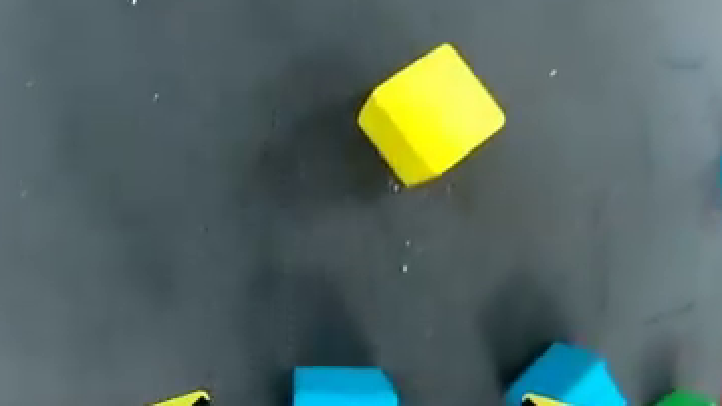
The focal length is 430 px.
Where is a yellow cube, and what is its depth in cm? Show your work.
Pixel: (432, 114)
Edge pixels: (396, 72), (461, 158)
Apparent size = sqrt((461 - 396)^2 + (158 - 72)^2) = 108 px
Real size: about 3.0 cm
Distance = focal length * real size / apparent size = 430 * 3.0 / 108 = 11.9 cm
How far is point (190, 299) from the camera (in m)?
0.131
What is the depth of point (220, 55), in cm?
13.0
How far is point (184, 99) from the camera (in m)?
0.129
